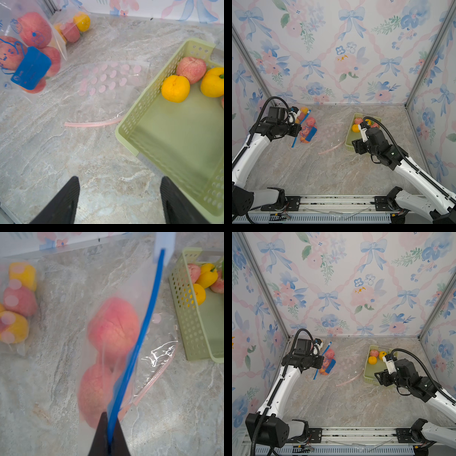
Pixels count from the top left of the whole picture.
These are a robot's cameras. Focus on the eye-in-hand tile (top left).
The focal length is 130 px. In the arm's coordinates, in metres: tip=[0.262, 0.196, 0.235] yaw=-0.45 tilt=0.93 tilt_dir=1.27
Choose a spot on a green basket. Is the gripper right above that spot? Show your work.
Green basket: at (145, 104)
Spot straight below the gripper: (140, 179)
Gap right in the image: about 0.026 m
Gap up in the image: about 0.160 m
Image right, in the arm's axes = (cos(yaw), sin(yaw)) = (cos(-0.45), sin(-0.45)) = (0.900, -0.435)
Image up, in the arm's axes = (-sin(yaw), cos(yaw)) = (0.435, 0.900)
Move = gap right * image right + gap up * image up = 0.026 * (0.900, -0.435) + 0.160 * (0.435, 0.900) = (0.093, 0.133) m
Goal = tip + move = (0.262, 0.196) + (0.093, 0.133) = (0.355, 0.329) m
Length of the move = sqrt(0.093^2 + 0.133^2) = 0.162 m
Lined up (within 0.02 m)? 0.162 >= 0.02, so no
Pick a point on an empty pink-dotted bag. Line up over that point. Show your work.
Empty pink-dotted bag: at (109, 87)
Spot straight below the gripper: (140, 179)
Gap right in the image: about -0.086 m
Gap up in the image: about 0.249 m
Image right, in the arm's axes = (cos(yaw), sin(yaw)) = (cos(-0.45), sin(-0.45)) = (0.900, -0.435)
Image up, in the arm's axes = (-sin(yaw), cos(yaw)) = (0.435, 0.900)
Move = gap right * image right + gap up * image up = -0.086 * (0.900, -0.435) + 0.249 * (0.435, 0.900) = (0.031, 0.262) m
Goal = tip + move = (0.262, 0.196) + (0.031, 0.262) = (0.293, 0.458) m
Length of the move = sqrt(0.031^2 + 0.262^2) = 0.264 m
Lined up before the move (within 0.02 m)? 0.264 >= 0.02, so no
